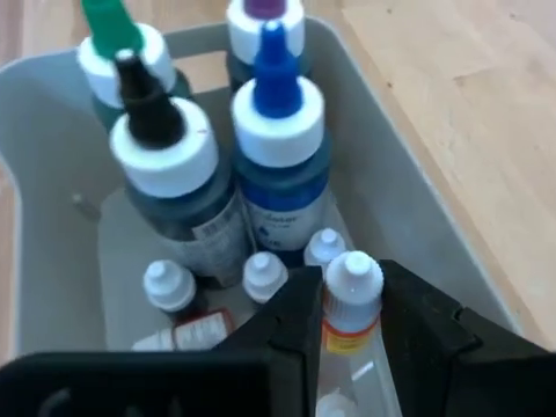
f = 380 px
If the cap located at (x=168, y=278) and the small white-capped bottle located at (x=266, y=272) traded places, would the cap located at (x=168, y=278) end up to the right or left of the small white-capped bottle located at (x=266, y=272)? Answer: right
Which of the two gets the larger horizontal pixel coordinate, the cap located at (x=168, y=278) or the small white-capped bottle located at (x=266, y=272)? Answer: the small white-capped bottle
